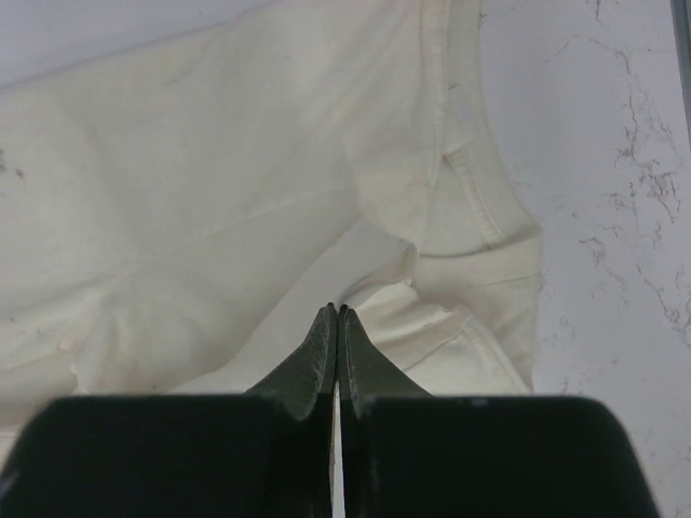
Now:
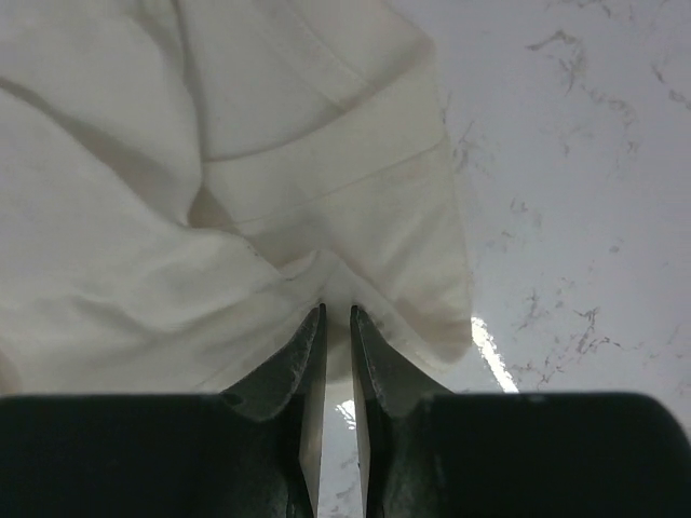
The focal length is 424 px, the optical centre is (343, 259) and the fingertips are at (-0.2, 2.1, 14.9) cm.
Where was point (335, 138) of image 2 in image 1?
[484, 260]
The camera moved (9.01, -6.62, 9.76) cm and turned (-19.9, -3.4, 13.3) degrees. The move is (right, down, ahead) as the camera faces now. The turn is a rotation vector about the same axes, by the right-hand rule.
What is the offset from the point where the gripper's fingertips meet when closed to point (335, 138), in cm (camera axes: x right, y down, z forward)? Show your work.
In image 1: (484, 260)
Lens distortion: small
Corrected for the turn = (484, 260) rotated by (19.9, 3.4, -13.3) degrees = (503, 66)
Parallax in x = 503 - 335 = 168 px
Pixels from centre = 503 - 343 = 160 px
Depth = (focal length × move right - pixels from centre × move ahead) / parallax = (424 × 9.01 - 160 × 9.76) / 168 = (3820.24 - 1561.6) / 168 = 2258.64 / 168 = 13.4 cm
Right of the camera = (x - centre x) × depth / focal length = (335 - 343) × 13.4 / 424 = -0.3 cm
Down from the camera = (y - centre y) × depth / focal length = (138 - 259) × 13.4 / 424 = -3.8 cm
From the fingertips = (right, down, depth) - fingertips = (-0.3, -3.8, 13.4) - (-0.2, 2.1, 14.9) = (-0.1, -5.9, -1.5) cm
Is that point where the fingertips would close? no
